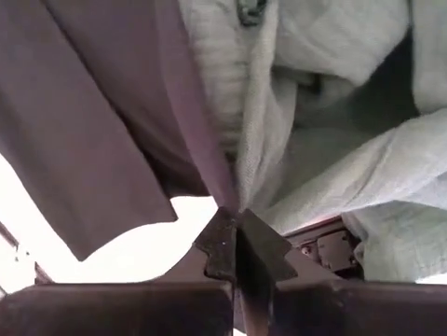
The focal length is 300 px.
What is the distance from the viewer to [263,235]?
0.081m

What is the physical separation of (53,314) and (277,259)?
0.047 metres

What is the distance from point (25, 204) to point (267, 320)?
37.7cm

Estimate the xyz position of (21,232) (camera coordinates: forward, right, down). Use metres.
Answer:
(0.366, -0.260, 0.082)

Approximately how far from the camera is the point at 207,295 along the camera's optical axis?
34 millimetres

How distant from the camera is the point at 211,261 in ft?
0.214

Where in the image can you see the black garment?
(206, 182)

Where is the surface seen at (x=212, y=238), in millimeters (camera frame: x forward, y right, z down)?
(77, -3, 18)

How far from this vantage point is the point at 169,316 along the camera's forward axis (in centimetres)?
3.4

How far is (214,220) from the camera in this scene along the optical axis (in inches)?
3.62

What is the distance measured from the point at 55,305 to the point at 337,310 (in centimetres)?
3.4

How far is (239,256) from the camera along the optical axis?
88 millimetres

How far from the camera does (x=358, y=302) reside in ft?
0.117

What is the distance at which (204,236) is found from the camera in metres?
0.079
